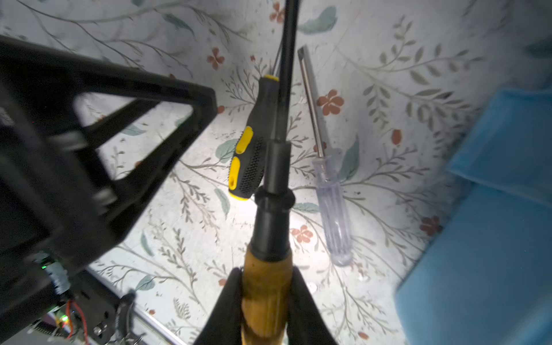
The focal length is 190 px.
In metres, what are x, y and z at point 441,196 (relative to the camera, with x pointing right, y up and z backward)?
(0.116, -0.017, -0.127)

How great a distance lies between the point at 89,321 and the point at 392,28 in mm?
406

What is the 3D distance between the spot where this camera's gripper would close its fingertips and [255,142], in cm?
7.7

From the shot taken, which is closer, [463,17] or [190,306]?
[463,17]

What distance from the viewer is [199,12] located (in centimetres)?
14.8

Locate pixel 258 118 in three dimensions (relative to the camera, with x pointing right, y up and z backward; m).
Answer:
(-0.005, 0.032, -0.133)

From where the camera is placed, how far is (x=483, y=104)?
114 millimetres

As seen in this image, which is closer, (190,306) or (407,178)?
(407,178)

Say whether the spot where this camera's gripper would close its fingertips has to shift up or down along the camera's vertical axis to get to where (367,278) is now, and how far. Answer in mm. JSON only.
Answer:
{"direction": "down", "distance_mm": 29}

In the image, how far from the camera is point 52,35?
188 millimetres

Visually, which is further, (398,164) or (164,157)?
(398,164)

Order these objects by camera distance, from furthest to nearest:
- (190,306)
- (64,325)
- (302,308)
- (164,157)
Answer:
(64,325), (190,306), (164,157), (302,308)

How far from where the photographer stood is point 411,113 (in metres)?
0.124

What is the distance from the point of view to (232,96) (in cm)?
15.3

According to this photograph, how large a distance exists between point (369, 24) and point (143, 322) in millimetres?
344

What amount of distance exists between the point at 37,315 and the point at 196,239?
0.694 ft

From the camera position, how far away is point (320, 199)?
14.8cm

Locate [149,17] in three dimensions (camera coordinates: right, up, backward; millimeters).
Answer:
(-96, 116, -159)

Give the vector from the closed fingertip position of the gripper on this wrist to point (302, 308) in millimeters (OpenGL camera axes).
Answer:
(14, 5, 27)

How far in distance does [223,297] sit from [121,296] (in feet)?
0.775

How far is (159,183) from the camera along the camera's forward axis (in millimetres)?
90

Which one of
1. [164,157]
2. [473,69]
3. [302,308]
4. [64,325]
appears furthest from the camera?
[64,325]

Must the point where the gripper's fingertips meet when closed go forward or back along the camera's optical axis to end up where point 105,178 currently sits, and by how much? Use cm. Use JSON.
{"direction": "back", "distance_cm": 2.3}

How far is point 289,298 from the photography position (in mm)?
78

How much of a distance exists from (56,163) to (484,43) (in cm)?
20.2

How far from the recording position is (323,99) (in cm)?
13.6

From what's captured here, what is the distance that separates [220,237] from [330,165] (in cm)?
11.4
